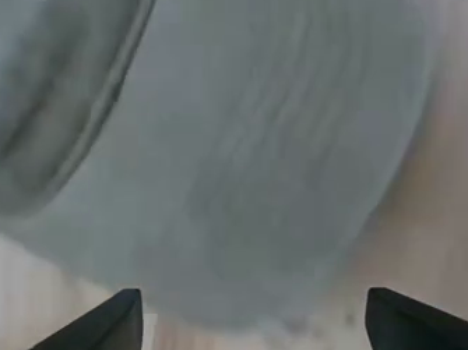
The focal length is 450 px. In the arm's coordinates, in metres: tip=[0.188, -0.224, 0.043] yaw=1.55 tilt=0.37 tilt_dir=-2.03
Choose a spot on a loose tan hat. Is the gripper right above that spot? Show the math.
Loose tan hat: at (173, 134)
Spot straight below the gripper: (285, 251)
Gap right in the picture ≈ -0.041 m
Gap up in the picture ≈ 0.040 m
Picture right, in the arm's axes = (cos(yaw), sin(yaw)) = (cos(1.55), sin(1.55)) = (0.021, 1.000)
Picture up, in the arm's axes = (-sin(yaw), cos(yaw)) = (-1.000, 0.021)
Move = gap right × picture right + gap up × picture up = -0.041 × (0.021, 1.000) + 0.040 × (-1.000, 0.021) = (-0.041, -0.040) m
New position = tip + move = (0.188, -0.224) + (-0.041, -0.040) = (0.147, -0.264) m
Length of the move = √((-0.041)² + (-0.040)²) = 0.057 m
Lined up (within 0.02 m)? 0.057 ≥ 0.02, so no
